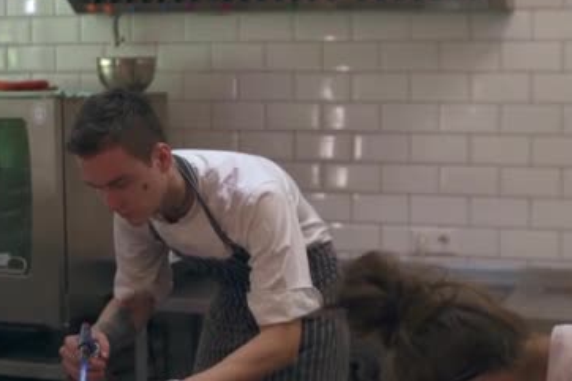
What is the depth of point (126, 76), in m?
4.461
